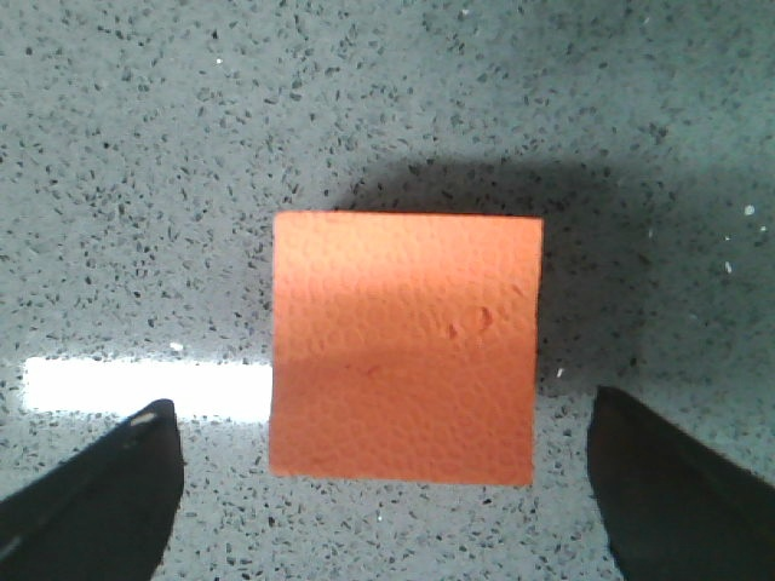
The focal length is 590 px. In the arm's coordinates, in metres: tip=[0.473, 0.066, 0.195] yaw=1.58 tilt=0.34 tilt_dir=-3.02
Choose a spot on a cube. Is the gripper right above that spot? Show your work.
Cube: pixel (407, 345)
Where the gripper would land: (401, 417)
Offset right in the picture ~ 0.002 m
Offset up in the picture ~ 0.016 m
Picture right, in the arm's axes = (cos(yaw), sin(yaw)) = (cos(1.58), sin(1.58)) = (-0.009, 1.000)
Picture up, in the arm's axes = (-sin(yaw), cos(yaw)) = (-1.000, -0.009)
Move = offset right * picture right + offset up * picture up = 0.002 * (-0.009, 1.000) + 0.016 * (-1.000, -0.009) = (-0.016, 0.002) m
Target = tip + move = (0.473, 0.066) + (-0.016, 0.002) = (0.457, 0.068) m
Distance to move = sqrt((-0.016)**2 + 0.002**2) = 0.016 m
Lined up (within 0.02 m)? 0.016 < 0.02, so yes
